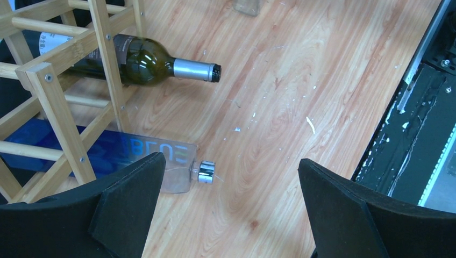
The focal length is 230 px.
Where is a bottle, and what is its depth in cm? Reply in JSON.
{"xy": [148, 64], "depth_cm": 33.6}
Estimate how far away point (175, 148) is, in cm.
34.8
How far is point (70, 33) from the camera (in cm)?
27.4
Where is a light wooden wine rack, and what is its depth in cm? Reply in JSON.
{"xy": [42, 77], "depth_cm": 19.5}
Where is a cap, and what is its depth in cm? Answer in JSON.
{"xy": [206, 172], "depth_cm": 33.8}
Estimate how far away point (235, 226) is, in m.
0.413
